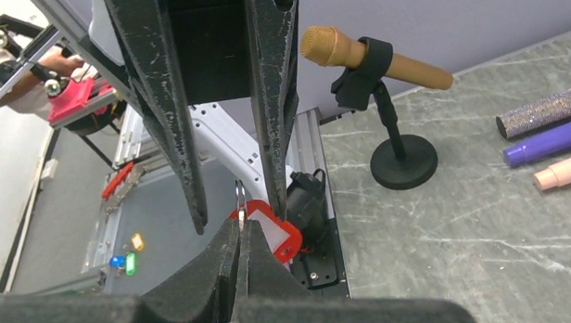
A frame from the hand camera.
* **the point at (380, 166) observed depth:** 71.0 centimetres
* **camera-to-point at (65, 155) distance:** 283.3 centimetres
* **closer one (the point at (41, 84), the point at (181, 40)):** The point at (181, 40)
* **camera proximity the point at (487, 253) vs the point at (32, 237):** The point at (487, 253)
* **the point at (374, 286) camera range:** 59.9 centimetres
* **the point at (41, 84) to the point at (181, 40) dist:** 145.7 centimetres
